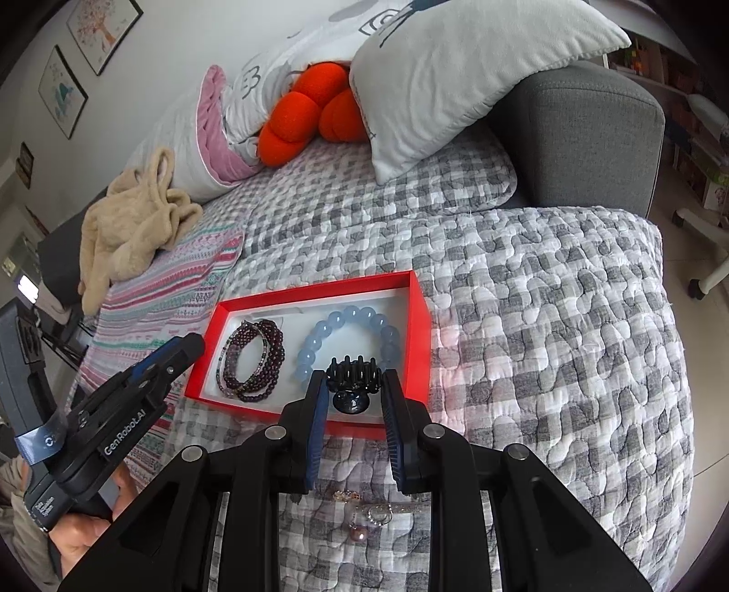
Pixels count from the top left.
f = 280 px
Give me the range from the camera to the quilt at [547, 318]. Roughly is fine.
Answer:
166 millimetres.
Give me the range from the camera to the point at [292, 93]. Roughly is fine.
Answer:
495 millimetres.
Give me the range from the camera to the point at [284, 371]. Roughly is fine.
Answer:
191 millimetres.
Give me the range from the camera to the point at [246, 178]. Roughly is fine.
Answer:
776 millimetres.
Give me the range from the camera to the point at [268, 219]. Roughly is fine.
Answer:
464 millimetres.
